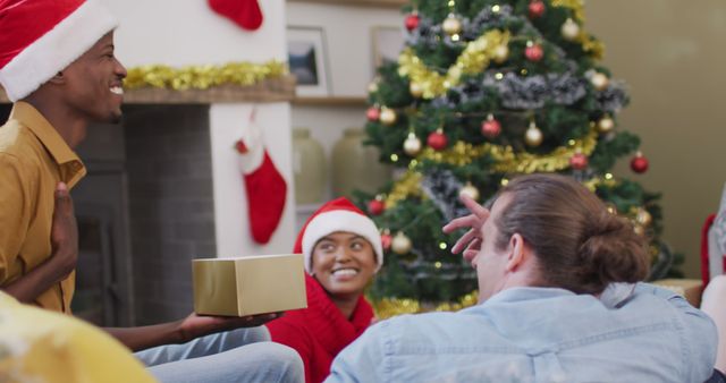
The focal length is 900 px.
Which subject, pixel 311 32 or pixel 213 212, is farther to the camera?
pixel 311 32

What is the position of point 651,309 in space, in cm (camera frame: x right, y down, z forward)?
(41, 17, 128)

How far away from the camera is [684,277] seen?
4461 millimetres

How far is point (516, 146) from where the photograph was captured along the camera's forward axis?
12.9 ft

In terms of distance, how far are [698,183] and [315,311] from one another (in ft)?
8.96

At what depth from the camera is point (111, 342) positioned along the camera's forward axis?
607 mm

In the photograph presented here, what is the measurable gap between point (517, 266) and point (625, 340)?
0.57 feet

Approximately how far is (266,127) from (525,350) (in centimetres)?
277

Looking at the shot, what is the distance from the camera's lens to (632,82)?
468 centimetres

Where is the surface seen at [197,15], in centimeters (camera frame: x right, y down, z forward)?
(-67, -72, 366)

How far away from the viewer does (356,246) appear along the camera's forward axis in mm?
2586

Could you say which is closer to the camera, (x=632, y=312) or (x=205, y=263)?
(x=632, y=312)

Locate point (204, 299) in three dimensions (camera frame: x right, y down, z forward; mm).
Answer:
(-299, 204, 1704)

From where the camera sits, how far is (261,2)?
381 cm

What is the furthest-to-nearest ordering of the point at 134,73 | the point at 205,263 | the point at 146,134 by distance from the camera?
the point at 146,134 → the point at 134,73 → the point at 205,263

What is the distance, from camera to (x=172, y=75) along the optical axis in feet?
11.6

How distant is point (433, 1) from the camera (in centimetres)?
387

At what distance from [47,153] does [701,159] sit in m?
3.60

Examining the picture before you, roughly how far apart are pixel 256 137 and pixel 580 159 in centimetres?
133

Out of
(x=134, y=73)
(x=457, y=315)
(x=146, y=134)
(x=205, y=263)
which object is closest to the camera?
(x=457, y=315)

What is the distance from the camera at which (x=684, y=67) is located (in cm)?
446

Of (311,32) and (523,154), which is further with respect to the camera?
(311,32)

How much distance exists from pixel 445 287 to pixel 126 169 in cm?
168
